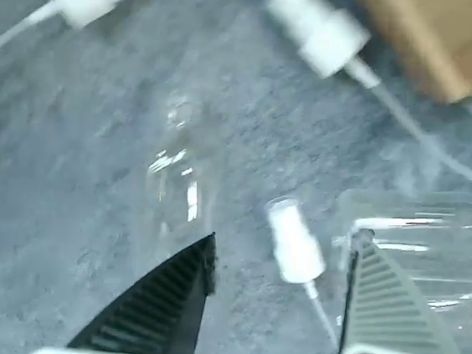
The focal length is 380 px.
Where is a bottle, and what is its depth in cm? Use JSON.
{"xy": [182, 182], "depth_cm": 19.4}
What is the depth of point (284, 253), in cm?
19.4
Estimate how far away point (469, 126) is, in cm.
18.1
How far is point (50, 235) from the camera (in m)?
0.208
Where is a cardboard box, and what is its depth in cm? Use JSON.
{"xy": [440, 32], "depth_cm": 16.2}
